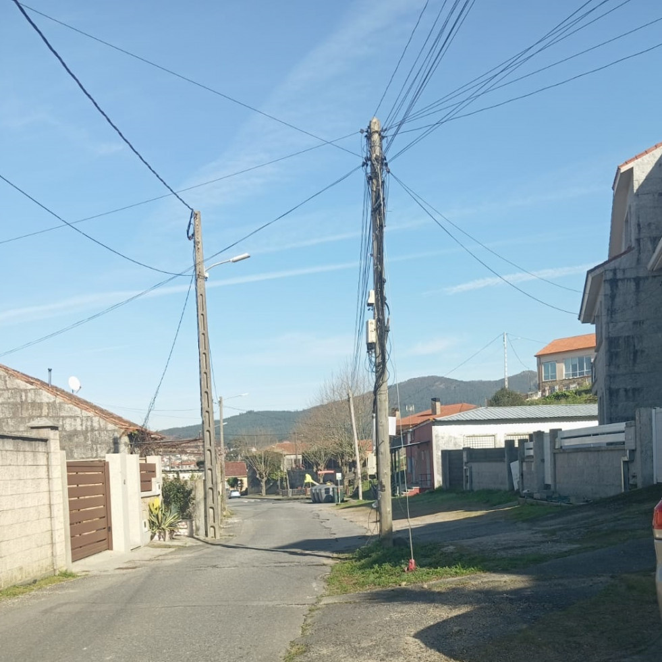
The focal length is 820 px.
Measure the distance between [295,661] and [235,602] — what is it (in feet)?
11.6

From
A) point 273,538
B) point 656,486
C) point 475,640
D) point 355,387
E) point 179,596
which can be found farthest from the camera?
point 355,387

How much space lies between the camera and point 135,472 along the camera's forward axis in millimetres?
20375

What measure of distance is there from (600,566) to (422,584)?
228 cm

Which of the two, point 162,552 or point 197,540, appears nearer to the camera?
point 162,552

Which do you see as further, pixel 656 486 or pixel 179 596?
pixel 656 486

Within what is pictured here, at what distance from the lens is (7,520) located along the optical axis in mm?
12664

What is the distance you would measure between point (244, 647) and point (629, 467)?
11654 millimetres

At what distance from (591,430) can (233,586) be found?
35.6 ft

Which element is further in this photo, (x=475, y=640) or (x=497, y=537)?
(x=497, y=537)

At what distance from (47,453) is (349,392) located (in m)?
38.8

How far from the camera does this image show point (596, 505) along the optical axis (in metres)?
16.6

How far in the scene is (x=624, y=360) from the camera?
24.7 metres

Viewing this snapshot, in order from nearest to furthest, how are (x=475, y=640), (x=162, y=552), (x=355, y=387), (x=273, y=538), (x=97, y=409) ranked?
(x=475, y=640)
(x=162, y=552)
(x=273, y=538)
(x=97, y=409)
(x=355, y=387)

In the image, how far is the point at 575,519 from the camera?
1581 cm

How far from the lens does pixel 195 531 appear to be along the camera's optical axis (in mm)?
24984

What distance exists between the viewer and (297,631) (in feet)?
28.0

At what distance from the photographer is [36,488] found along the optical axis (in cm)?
1402

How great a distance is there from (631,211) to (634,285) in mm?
2436

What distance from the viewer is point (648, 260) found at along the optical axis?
2455 centimetres

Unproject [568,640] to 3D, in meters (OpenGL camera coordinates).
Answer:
(1.99, -2.60, -6.84)

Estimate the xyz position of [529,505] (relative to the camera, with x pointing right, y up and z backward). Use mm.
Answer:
(5392, -4750, -22188)

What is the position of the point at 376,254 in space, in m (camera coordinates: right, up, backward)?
(0.86, 1.45, -15.51)
